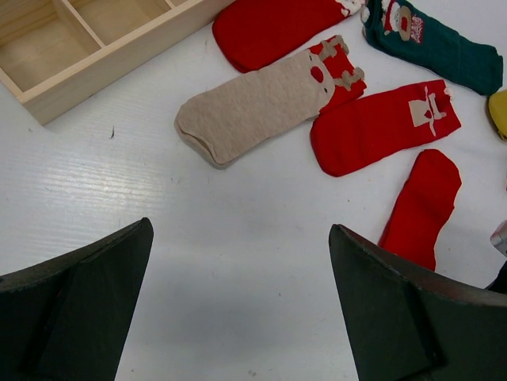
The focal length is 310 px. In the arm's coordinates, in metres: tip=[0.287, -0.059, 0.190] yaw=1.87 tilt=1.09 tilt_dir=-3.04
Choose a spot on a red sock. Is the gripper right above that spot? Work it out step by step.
Red sock: at (425, 204)
Where the gripper would land: (186, 238)
Offset right in the picture ~ 0.316 m
Offset up in the picture ~ 0.050 m
Picture right, in the arm's axes = (cos(yaw), sin(yaw)) = (cos(1.87), sin(1.87)) = (-0.295, 0.956)
Picture up, in the arm's axes = (-sin(yaw), cos(yaw)) = (-0.956, -0.295)
Move = offset right * picture right + offset up * picture up = 0.316 * (-0.295, 0.956) + 0.050 * (-0.956, -0.295) = (-0.141, 0.287) m
Target = tip + move = (0.287, -0.059) + (-0.141, 0.287) = (0.146, 0.228) m
Length of the move = sqrt((-0.141)**2 + 0.287**2) = 0.320 m
Lined up (within 0.02 m)? 0.320 >= 0.02, so no
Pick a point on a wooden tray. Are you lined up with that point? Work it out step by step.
Wooden tray: at (66, 48)
Where the gripper would land: (186, 238)
Offset right in the picture ~ -0.125 m
Offset up in the picture ~ 0.179 m
Picture right, in the arm's axes = (cos(yaw), sin(yaw)) = (cos(1.87), sin(1.87)) = (-0.295, 0.956)
Picture up, in the arm's axes = (-sin(yaw), cos(yaw)) = (-0.956, -0.295)
Move = offset right * picture right + offset up * picture up = -0.125 * (-0.295, 0.956) + 0.179 * (-0.956, -0.295) = (-0.134, -0.172) m
Target = tip + move = (0.287, -0.059) + (-0.134, -0.172) = (0.153, -0.231) m
Length of the move = sqrt((-0.134)**2 + (-0.172)**2) = 0.218 m
Lined up (within 0.02 m)? 0.218 >= 0.02, so no
